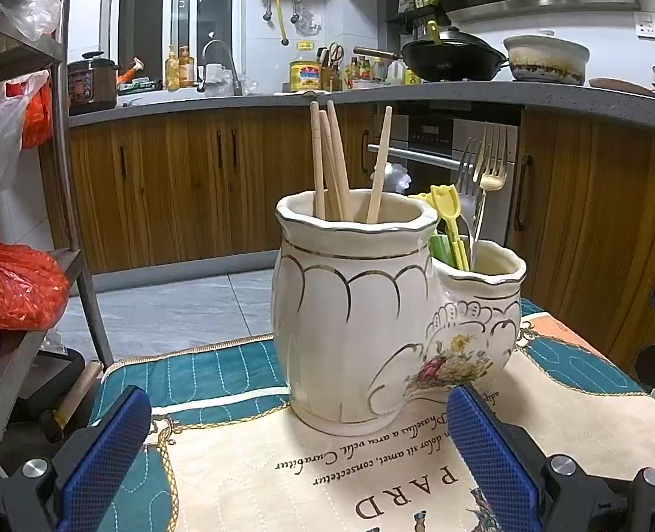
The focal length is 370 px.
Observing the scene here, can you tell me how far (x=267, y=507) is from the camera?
157 mm

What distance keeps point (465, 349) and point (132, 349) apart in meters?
1.147

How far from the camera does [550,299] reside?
1.979 feet

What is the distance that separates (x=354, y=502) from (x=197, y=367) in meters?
0.151

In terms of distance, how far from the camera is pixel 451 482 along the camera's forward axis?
17.3 centimetres

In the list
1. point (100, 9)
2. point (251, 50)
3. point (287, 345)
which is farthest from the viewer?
point (251, 50)

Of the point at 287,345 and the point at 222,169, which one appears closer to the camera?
the point at 287,345

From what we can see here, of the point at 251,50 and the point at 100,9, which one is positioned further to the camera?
the point at 251,50

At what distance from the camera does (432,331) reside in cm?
19.1

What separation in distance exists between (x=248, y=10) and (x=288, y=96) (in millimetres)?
824

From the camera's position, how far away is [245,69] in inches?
70.88

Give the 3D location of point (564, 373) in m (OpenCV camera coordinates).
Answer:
(0.206, 0.088, 0.261)

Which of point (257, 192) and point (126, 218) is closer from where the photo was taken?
point (126, 218)

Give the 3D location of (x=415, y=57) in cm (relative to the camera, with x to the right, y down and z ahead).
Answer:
(30.1, -68.8, 105.8)

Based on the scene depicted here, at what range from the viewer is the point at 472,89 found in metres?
0.669

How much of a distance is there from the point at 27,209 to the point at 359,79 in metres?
1.578

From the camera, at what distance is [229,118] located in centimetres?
137.4

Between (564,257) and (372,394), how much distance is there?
1.839 ft

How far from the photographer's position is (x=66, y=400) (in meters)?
0.552

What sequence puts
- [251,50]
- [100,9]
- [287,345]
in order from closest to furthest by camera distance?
1. [287,345]
2. [100,9]
3. [251,50]

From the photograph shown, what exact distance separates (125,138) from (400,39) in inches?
56.75

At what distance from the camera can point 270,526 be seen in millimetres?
145

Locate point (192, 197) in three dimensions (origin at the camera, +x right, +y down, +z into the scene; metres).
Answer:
(-0.550, -0.289, 1.430)
